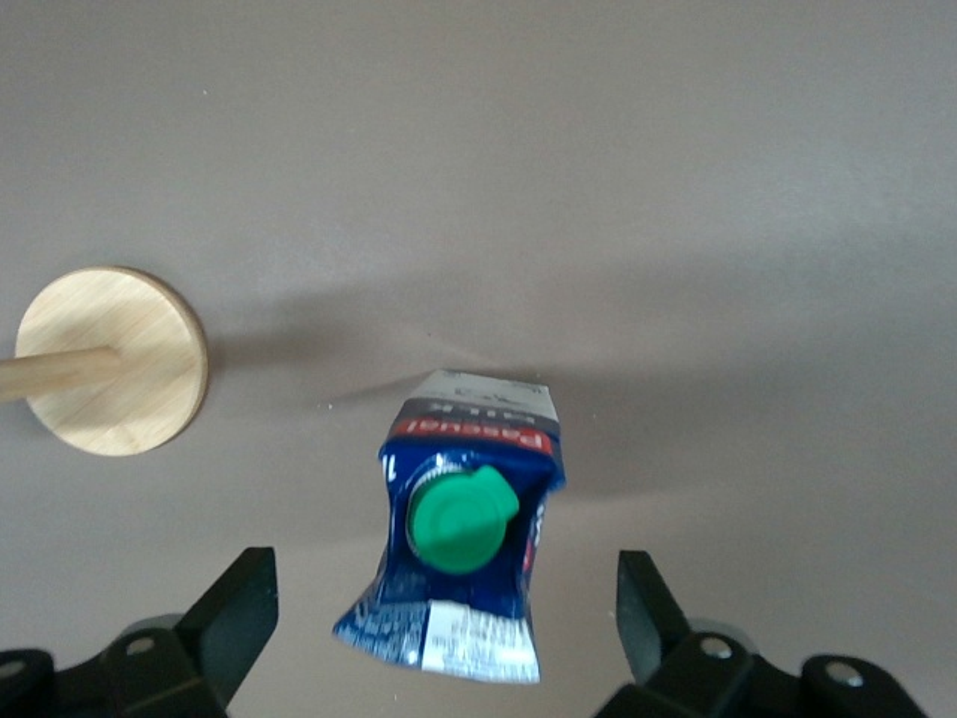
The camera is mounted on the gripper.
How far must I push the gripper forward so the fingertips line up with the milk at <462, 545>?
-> 1.5 centimetres.
